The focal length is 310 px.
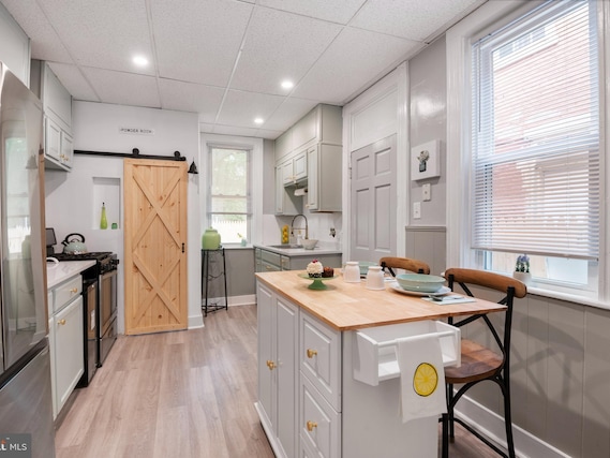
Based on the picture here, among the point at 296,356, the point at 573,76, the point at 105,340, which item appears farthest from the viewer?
the point at 105,340

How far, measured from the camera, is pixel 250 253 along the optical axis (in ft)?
14.7

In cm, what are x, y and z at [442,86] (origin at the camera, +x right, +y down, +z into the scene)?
(84, -87, 193)

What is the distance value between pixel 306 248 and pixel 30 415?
9.50ft

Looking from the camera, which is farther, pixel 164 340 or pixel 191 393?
pixel 164 340

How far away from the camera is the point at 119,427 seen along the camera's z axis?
175 cm

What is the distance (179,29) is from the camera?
6.45ft

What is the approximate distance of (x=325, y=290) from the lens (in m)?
1.43

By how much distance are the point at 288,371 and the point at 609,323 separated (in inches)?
49.4

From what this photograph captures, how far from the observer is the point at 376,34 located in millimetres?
2032

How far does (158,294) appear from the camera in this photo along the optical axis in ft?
10.7

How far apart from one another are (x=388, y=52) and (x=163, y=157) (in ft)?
7.87

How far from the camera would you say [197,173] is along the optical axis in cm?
339

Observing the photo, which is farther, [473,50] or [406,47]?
[406,47]

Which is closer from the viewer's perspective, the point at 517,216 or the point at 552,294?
the point at 517,216

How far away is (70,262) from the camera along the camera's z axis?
2.33 metres

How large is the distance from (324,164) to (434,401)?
2.57 m

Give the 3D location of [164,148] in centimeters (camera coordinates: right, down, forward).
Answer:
(-150, -86, 333)

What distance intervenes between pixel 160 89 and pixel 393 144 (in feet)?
6.99

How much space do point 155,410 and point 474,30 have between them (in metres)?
2.46

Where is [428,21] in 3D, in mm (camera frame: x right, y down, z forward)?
(726, -1221, 1871)

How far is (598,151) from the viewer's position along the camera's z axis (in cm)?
102

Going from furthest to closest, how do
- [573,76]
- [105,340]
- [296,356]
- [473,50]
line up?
[105,340] → [296,356] → [473,50] → [573,76]
